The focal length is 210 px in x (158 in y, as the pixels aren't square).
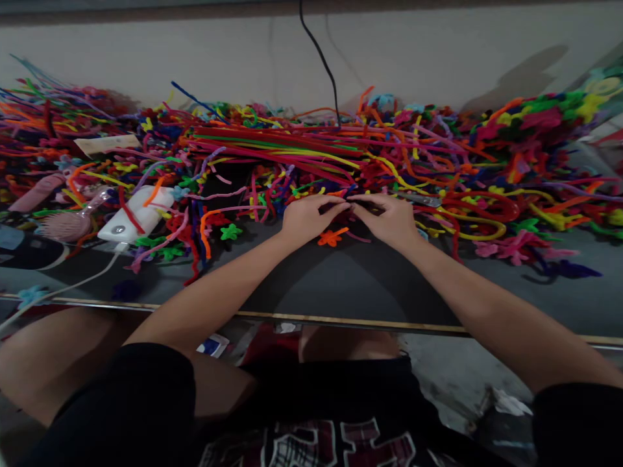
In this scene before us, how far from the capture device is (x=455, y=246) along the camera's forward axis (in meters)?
0.340

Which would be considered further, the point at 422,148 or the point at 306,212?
the point at 422,148

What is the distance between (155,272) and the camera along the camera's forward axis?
12.12 inches

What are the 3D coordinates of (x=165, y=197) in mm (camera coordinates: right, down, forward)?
(-262, -87, 349)

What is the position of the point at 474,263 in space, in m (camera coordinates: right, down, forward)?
(0.246, 0.060, 0.332)

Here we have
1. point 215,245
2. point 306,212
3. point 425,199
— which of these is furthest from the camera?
point 425,199

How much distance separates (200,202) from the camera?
34.7 centimetres

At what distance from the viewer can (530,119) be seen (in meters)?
0.303

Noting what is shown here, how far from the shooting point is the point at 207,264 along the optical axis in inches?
12.54

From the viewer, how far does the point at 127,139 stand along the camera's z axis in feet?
1.343

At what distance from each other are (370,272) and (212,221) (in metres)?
0.273

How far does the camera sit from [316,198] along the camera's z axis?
30.2 cm

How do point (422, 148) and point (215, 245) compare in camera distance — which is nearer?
point (215, 245)

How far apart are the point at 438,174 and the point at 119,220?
21.83 inches

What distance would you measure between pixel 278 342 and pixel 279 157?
0.549 m

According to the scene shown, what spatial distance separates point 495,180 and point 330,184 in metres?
0.278

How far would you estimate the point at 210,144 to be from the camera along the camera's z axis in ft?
1.190

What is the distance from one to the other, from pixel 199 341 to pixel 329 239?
0.801 ft

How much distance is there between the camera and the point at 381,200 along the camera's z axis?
311 mm

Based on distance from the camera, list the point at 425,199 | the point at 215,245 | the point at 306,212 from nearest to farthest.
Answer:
the point at 306,212, the point at 215,245, the point at 425,199

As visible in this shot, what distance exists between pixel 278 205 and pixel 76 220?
36.0 cm

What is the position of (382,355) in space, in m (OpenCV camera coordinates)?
(0.125, 0.291, 0.379)
